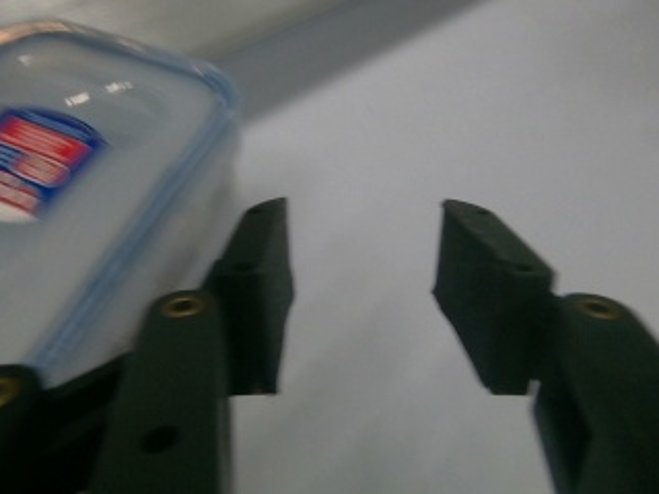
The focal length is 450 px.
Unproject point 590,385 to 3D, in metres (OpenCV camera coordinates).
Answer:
(0.035, 0.019, 0.059)

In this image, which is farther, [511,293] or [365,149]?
[365,149]

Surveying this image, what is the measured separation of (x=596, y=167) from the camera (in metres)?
0.207

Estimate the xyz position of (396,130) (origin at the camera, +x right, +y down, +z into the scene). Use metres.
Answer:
(0.032, -0.055, 0.212)

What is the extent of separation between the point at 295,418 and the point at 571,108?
206 mm

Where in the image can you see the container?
(54, 194)

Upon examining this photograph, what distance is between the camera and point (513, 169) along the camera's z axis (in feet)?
0.666

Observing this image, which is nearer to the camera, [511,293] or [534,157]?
[511,293]

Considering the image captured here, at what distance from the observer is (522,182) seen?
19.9 centimetres

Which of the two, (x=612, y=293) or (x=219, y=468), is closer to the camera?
(x=219, y=468)

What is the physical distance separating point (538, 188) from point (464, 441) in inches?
4.61

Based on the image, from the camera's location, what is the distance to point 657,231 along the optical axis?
0.189m

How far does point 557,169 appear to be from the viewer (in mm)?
205

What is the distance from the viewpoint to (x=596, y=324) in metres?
0.069

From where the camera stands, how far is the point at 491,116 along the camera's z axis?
0.729 ft

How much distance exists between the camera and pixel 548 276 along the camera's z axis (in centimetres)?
7.7

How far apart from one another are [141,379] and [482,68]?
24.1 centimetres

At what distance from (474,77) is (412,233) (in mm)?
113
